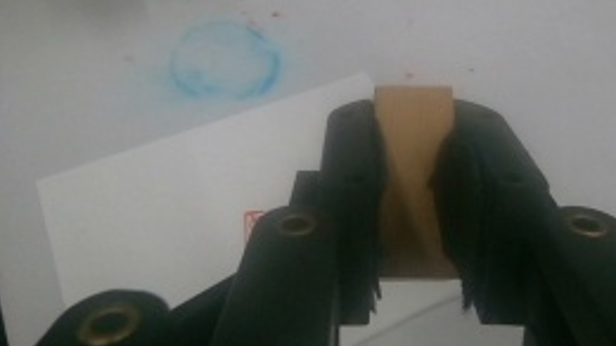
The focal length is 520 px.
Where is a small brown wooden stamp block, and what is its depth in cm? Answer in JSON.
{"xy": [411, 157], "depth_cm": 9.4}
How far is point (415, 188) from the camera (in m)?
0.093
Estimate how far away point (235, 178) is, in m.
0.208
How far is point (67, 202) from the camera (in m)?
0.195
